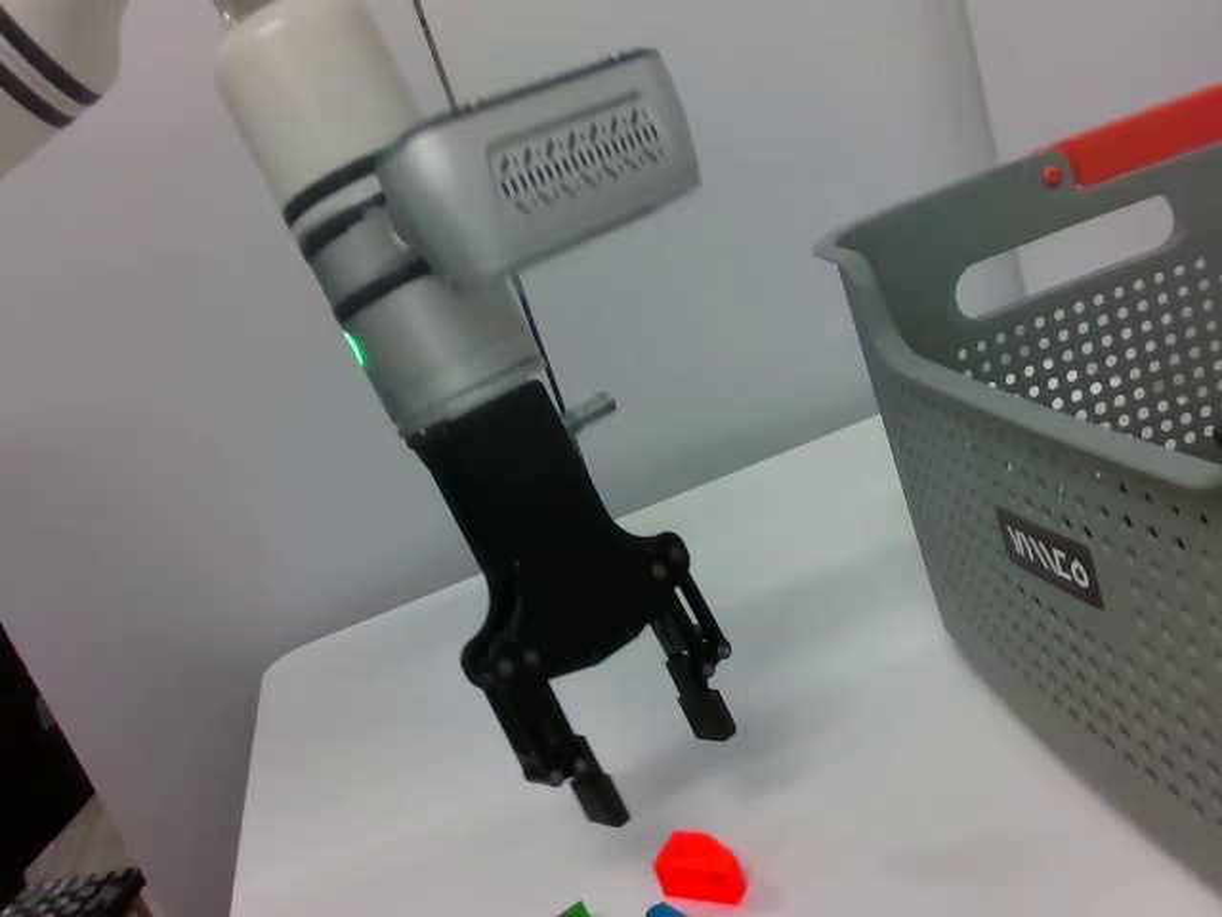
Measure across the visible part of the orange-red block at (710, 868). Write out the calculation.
Physical size ≈ 3.4 cm
Endpoints: (656, 860), (743, 874)
Size in the image = √((743 − 656)² + (874 − 860)²) = 88 px
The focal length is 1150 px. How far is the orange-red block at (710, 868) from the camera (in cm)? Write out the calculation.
Depth = focal length × physical size ÷ size in the image = 1150 × 3.4 ÷ 88 = 44.4 cm
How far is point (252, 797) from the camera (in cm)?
63.2
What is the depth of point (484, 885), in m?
0.490
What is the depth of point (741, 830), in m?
0.468
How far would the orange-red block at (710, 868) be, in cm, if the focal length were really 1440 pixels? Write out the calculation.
Depth = focal length × physical size ÷ size in the image = 1440 × 3.4 ÷ 88 = 55.6 cm
